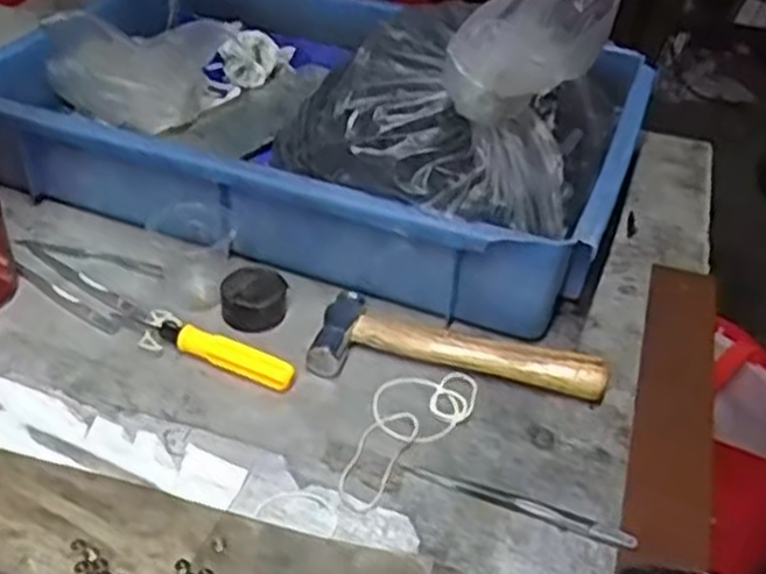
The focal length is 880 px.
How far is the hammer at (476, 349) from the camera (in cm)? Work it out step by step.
Edge pixels: (313, 339), (608, 368)
True size across the view ≈ 16.5 cm
Size in pixels = √((608 − 313)² + (368 − 339)²) = 296 px
Depth = focal length × true size / size in pixels = 880 × 16.5 / 296 = 49.1 cm
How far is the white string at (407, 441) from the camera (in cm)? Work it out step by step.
Edge pixels: (340, 500), (469, 375)
True size across the view ≈ 9.3 cm
Size in pixels = √((469 − 340)² + (500 − 375)²) = 180 px
Depth = focal length × true size / size in pixels = 880 × 9.3 / 180 = 45.5 cm
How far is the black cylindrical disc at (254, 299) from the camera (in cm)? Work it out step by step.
Edge pixels: (220, 299), (287, 299)
True size across the view ≈ 4.0 cm
Size in pixels = 287 − 220 = 67 px
Depth = focal length × true size / size in pixels = 880 × 4.0 / 67 = 52.5 cm
